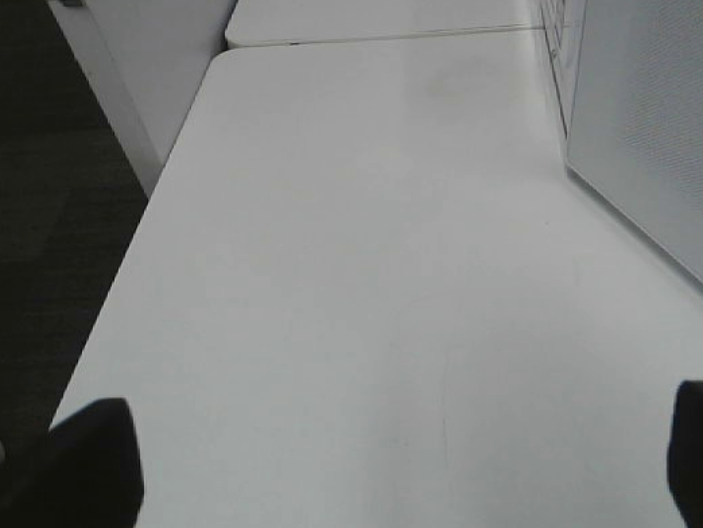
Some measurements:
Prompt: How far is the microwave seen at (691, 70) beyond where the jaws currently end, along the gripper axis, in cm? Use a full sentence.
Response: Along where the gripper points, the separation between its tips and the microwave seen at (691, 70) is 28.3 cm.

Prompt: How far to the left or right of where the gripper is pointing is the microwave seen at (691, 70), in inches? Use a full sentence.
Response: Seen from the wrist camera, the microwave seen at (691, 70) is offset from the fingertips by 6.6 in right.

